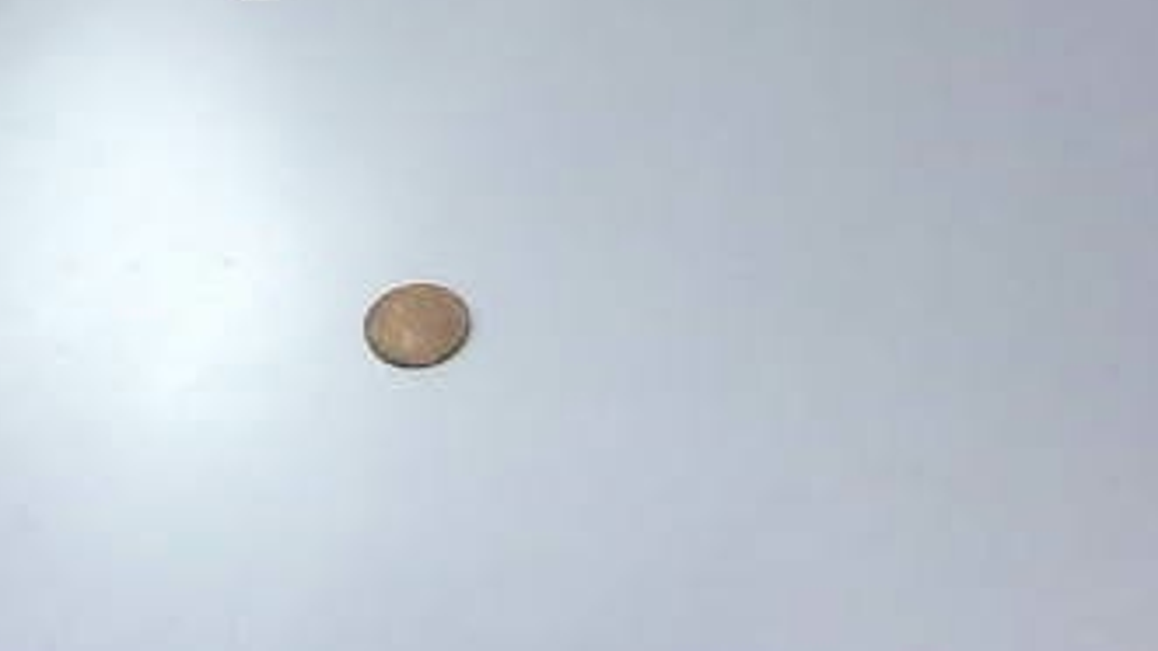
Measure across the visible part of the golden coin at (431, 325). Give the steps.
True size ≈ 2.0 cm
Endpoints: (365, 325), (470, 325)
Size in pixels = 470 - 365 = 105 px
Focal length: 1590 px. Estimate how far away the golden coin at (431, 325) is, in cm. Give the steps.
Depth = focal length · true size / size in pixels = 1590 · 2.0 / 105 = 30.3 cm
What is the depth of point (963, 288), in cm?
29.3
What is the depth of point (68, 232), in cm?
33.2
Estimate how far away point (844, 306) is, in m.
0.294
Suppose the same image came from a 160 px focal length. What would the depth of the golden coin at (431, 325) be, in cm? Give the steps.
Depth = focal length · true size / size in pixels = 160 · 2.0 / 105 = 3.0 cm
